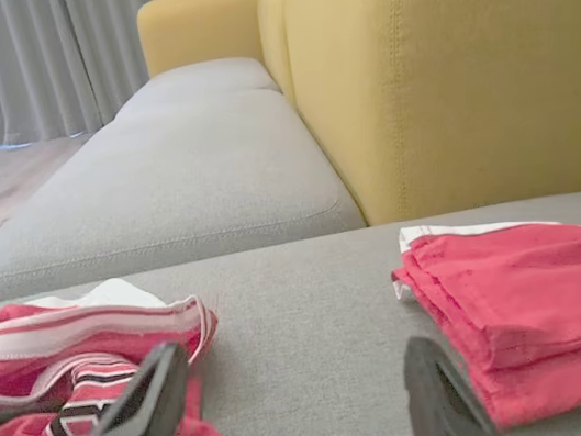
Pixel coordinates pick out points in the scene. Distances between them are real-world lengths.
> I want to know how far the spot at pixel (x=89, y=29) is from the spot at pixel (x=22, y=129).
83.6 centimeters
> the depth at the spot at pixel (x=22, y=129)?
390.5 centimeters
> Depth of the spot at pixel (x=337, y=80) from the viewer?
85.8 centimeters
